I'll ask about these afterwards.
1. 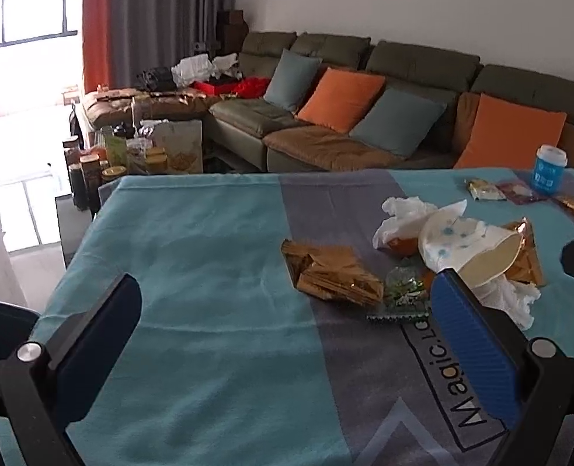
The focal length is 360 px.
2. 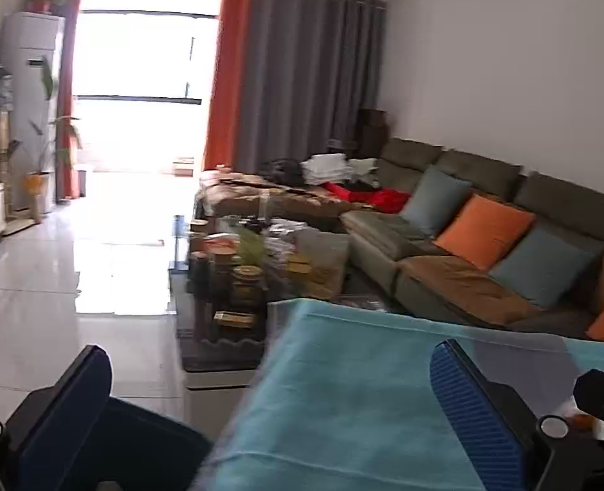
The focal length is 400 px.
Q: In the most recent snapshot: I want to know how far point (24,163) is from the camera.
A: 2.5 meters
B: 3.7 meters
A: A: 2.5 meters
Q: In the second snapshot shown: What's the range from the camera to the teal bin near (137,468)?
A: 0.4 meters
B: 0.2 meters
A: A: 0.4 meters
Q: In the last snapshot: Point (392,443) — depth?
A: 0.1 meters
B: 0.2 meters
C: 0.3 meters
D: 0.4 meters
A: C: 0.3 meters
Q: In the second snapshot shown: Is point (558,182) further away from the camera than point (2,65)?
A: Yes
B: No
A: B: No
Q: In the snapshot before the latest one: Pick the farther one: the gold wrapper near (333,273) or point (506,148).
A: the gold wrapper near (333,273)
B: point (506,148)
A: B: point (506,148)
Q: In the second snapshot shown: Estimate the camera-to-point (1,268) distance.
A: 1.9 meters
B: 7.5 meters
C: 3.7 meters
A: A: 1.9 meters
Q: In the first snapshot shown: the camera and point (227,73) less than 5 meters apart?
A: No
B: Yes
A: B: Yes
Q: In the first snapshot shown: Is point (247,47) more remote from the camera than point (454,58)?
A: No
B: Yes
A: B: Yes
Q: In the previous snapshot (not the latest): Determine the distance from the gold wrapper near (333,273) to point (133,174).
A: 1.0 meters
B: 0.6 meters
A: A: 1.0 meters
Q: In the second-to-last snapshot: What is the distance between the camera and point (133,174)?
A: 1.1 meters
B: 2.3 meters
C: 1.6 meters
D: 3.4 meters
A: A: 1.1 meters
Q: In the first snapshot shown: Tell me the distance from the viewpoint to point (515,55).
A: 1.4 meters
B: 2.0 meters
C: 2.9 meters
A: A: 1.4 meters
